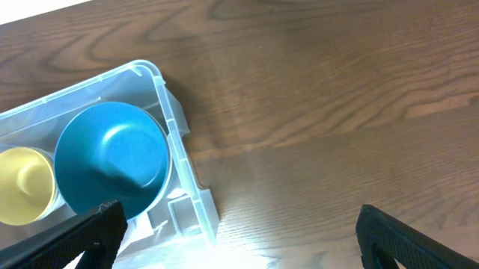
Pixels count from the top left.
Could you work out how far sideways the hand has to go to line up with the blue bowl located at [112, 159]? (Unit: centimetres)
Left 21 cm
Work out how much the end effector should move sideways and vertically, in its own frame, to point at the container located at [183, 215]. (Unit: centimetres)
Left 9 cm, then down 23 cm
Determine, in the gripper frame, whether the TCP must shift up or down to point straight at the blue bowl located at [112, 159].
Down
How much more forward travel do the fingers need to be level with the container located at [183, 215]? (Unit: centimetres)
24 cm
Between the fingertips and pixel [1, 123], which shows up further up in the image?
Pixel [1, 123]
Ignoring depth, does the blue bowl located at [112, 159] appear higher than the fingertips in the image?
Yes
